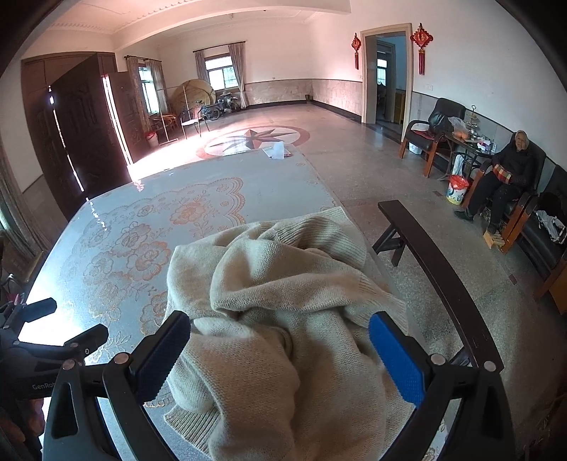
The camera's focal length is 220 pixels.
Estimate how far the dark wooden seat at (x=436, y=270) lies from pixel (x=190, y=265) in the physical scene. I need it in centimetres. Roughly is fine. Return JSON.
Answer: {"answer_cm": 81}
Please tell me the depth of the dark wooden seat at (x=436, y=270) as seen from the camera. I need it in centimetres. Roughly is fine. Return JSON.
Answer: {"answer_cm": 66}
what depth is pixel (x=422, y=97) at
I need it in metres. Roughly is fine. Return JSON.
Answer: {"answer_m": 2.28}
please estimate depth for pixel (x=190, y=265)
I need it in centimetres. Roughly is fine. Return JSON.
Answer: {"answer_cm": 34}
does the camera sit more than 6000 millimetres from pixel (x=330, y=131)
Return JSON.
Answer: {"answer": false}
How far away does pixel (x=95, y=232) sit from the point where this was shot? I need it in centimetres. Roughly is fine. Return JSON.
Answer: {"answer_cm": 52}
